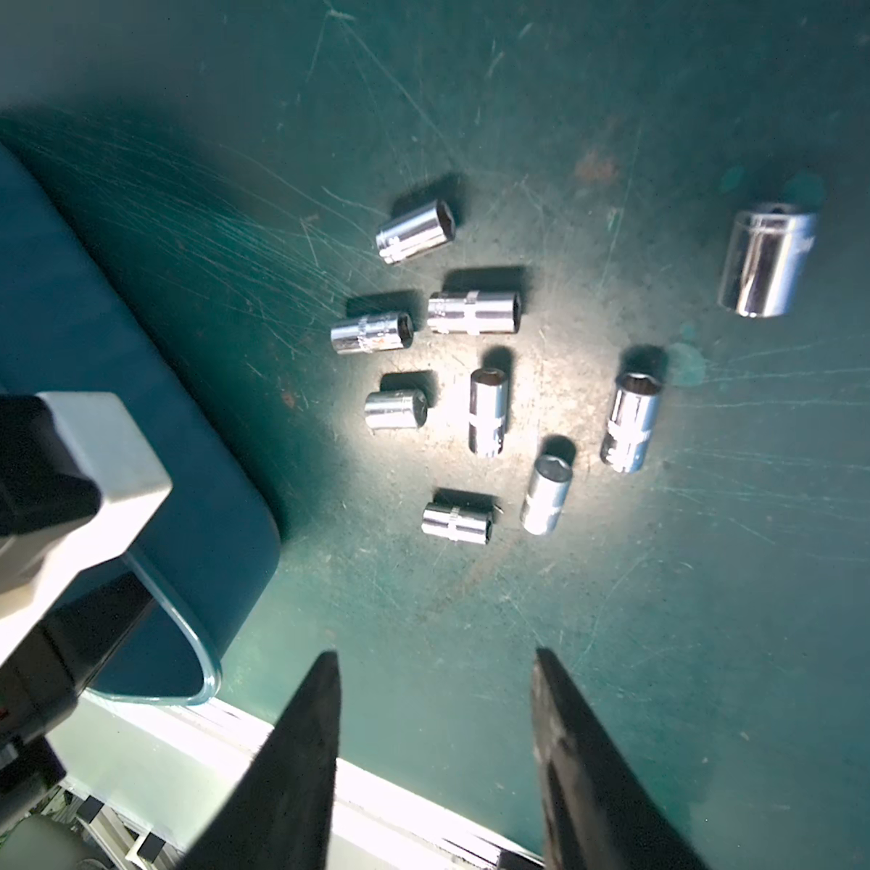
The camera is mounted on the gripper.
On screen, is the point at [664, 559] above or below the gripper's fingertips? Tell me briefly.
In the picture, the point at [664, 559] is above the gripper's fingertips.

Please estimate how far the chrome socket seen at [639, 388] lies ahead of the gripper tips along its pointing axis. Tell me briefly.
6.1 cm ahead.

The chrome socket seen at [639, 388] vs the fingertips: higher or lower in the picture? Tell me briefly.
The chrome socket seen at [639, 388] is higher in the picture.

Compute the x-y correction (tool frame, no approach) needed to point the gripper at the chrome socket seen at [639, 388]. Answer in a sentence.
You'd go 5.8 cm to the right and 3.6 cm up.

